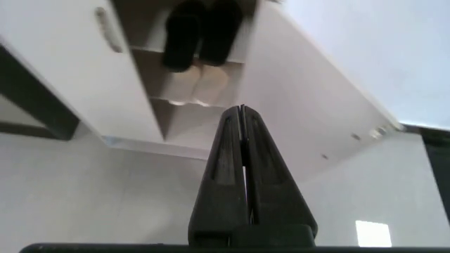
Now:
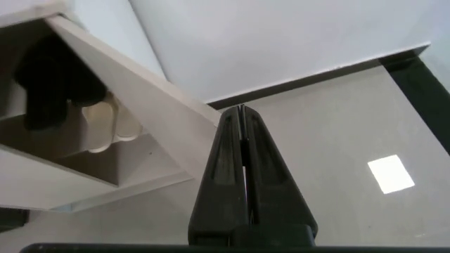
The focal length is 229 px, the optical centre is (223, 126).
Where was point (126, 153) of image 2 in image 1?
[181, 115]
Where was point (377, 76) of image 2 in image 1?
[411, 143]
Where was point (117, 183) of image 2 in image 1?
[164, 138]
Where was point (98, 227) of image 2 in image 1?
[129, 168]
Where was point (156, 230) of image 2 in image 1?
[176, 190]
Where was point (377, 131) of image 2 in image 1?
[395, 188]
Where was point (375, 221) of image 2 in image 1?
out of view
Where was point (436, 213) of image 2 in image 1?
out of view
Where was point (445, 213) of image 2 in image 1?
out of view
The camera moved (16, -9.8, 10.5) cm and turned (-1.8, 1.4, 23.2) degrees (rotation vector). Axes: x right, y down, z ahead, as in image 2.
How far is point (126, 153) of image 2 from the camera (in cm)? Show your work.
Match in image 1: (181, 115)
Lens distortion: small
Corrected for the turn = (181, 115) rotated by (1.8, -1.4, -23.2) degrees = (173, 127)
Disparity in x = 173 - 126 = 47 px
Pixels from centre = 173 - 223 = -50 px
Depth = (focal length · move right - pixels from centre · move ahead) / disparity = (229 · 16 - (-50) · 10.5) / 47 = (3664 - (-525)) / 47 = 4189 / 47 = 89.1 cm
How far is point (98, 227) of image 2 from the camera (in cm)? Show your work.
Match in image 1: (129, 168)
Lens distortion: small
Corrected for the turn = (129, 168) rotated by (1.8, -1.4, -23.2) degrees = (146, 196)
Disparity in x = 146 - 98 = 48 px
Pixels from centre = 146 - 223 = -77 px
Depth = (focal length · move right - pixels from centre · move ahead) / disparity = (229 · 16 - (-77) · 10.5) / 48 = (3664 - (-808.5)) / 48 = 4472.5 / 48 = 93.2 cm
